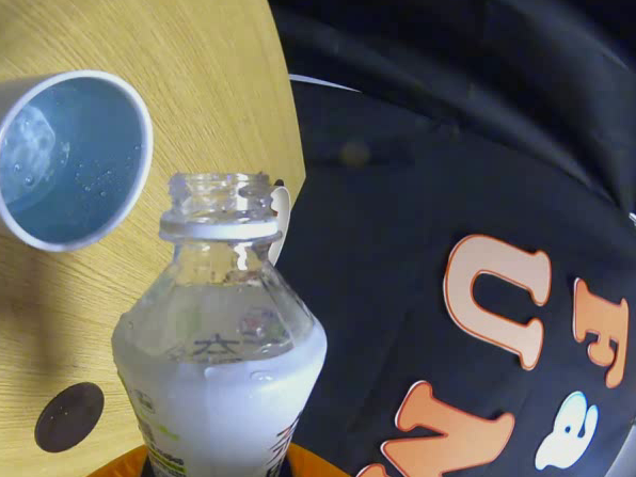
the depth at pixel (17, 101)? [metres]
0.07m

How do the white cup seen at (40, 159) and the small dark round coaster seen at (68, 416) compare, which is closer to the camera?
the white cup

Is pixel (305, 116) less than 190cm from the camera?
yes

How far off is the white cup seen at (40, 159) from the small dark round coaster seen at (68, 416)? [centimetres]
31cm

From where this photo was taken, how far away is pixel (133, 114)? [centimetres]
12cm

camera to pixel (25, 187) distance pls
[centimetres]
14cm

